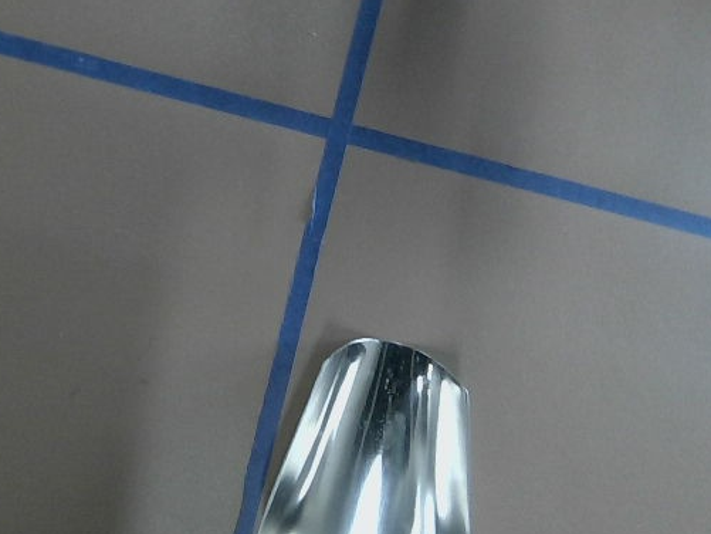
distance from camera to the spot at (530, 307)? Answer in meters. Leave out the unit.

0.341

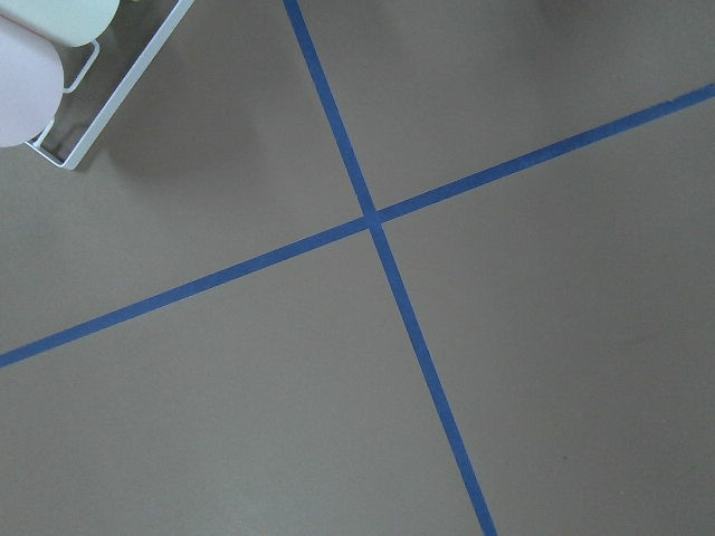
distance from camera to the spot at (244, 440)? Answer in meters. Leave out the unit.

0.398

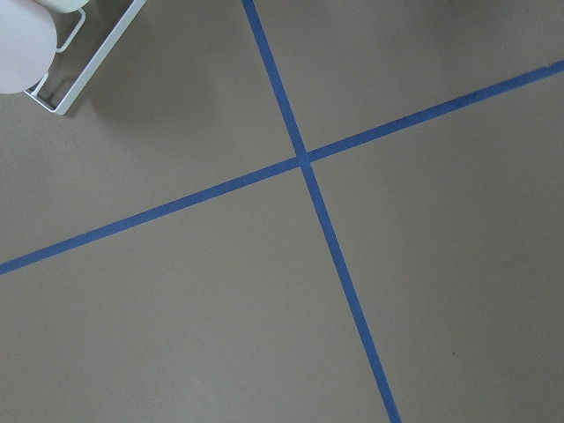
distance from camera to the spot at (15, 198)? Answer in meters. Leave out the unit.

0.398

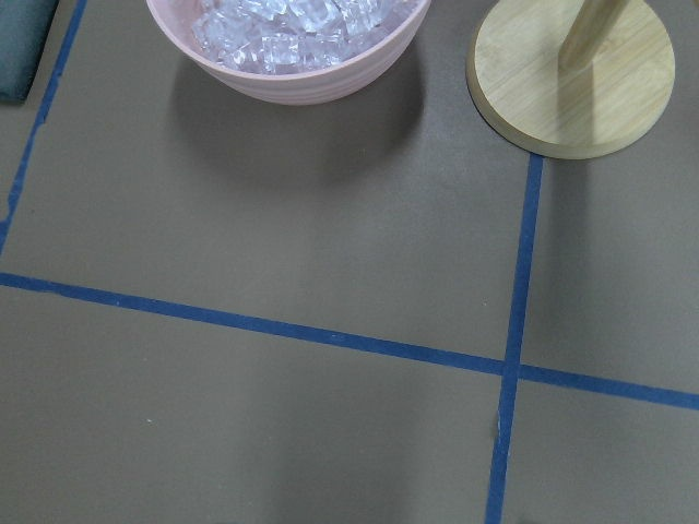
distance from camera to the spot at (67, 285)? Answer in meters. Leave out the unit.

0.386

